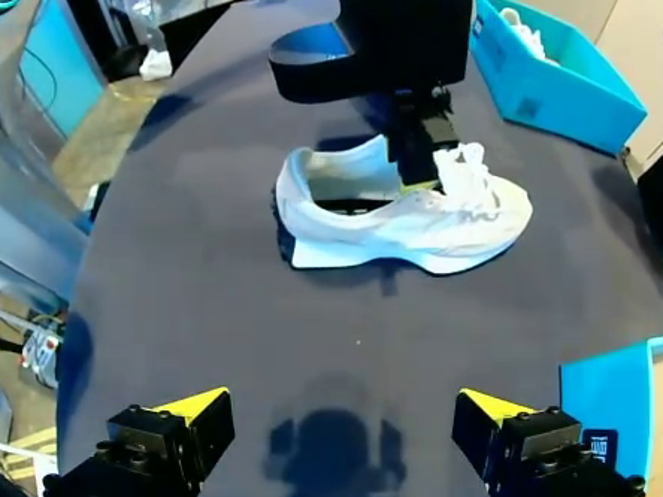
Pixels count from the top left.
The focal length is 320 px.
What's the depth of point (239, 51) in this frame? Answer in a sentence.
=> Point (239, 51) sits 57.0 centimeters from the camera.
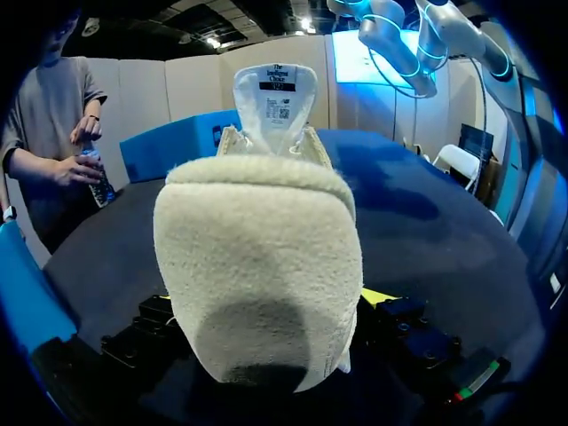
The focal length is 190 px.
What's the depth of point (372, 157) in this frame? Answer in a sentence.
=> Point (372, 157) sits 45.2 centimeters from the camera.
